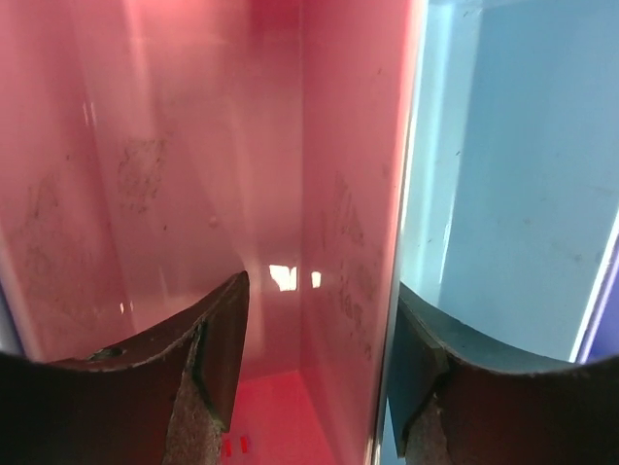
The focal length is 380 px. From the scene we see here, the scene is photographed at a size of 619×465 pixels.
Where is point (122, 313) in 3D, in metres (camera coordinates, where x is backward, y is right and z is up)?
(-0.139, -0.068, -0.030)

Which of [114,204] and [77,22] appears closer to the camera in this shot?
[77,22]

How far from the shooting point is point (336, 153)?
0.108m

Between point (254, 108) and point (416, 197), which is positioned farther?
point (416, 197)

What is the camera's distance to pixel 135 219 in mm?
132

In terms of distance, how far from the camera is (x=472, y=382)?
0.185 ft

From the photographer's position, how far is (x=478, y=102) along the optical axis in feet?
0.490

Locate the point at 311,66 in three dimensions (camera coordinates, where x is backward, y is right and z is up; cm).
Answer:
(-11.8, 0.1, 5.1)

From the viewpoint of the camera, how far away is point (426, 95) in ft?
0.485

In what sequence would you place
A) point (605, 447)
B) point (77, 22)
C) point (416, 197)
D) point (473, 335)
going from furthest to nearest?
point (416, 197) → point (77, 22) → point (473, 335) → point (605, 447)

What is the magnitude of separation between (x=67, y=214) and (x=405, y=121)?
0.096 m

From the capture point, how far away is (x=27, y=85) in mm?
91

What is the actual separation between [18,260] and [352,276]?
0.267 ft

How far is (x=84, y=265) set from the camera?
118mm

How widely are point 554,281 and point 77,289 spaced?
0.146 m

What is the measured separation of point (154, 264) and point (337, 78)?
3.55 inches

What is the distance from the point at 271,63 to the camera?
0.406 feet

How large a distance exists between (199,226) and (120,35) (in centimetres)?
6.4

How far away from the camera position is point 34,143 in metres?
0.094

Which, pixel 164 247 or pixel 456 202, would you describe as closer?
pixel 164 247

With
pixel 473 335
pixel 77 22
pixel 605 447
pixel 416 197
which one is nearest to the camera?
pixel 605 447

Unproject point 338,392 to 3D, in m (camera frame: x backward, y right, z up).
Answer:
(-0.130, 0.010, -0.055)
